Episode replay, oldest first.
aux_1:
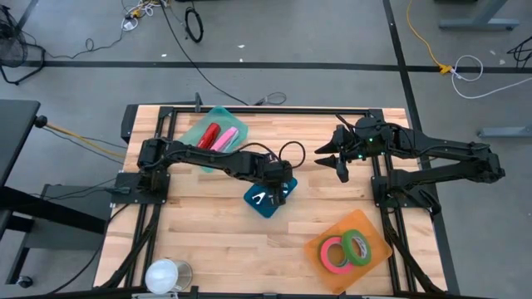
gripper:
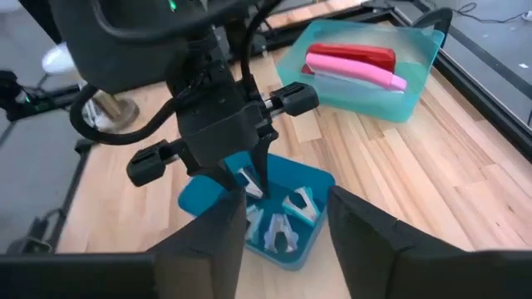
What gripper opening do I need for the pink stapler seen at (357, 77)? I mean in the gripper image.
approximately 3.5 centimetres
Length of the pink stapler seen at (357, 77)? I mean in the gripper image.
approximately 17.3 centimetres
